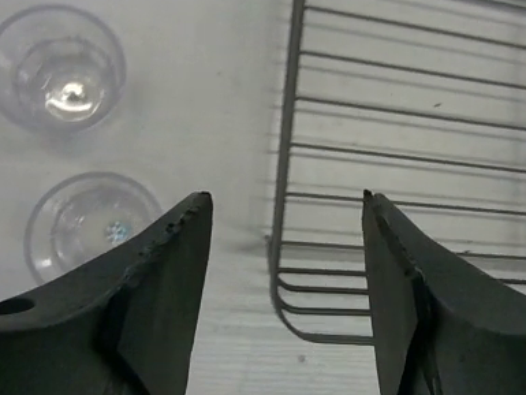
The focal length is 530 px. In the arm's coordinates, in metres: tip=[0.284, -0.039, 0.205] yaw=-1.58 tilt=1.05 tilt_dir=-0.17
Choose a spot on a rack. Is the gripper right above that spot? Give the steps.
Rack: at (283, 215)
Spot straight below the gripper: (209, 231)
Gap right in the image ≈ 0.045 m
Gap up in the image ≈ 0.010 m
Image right, in the arm's axes = (cos(yaw), sin(yaw)) = (cos(-1.58), sin(-1.58)) = (-0.009, -1.000)
Image up, in the arm's axes = (-sin(yaw), cos(yaw)) = (1.000, -0.009)
Move = gap right · image right + gap up · image up = 0.045 · (-0.009, -1.000) + 0.010 · (1.000, -0.009) = (0.010, -0.045) m
Target = tip + move = (0.284, -0.039) + (0.010, -0.045) = (0.294, -0.084) m
Length of the move = √(0.010² + (-0.045)²) = 0.046 m
Lined up (within 0.02 m)? 0.046 ≥ 0.02, so no
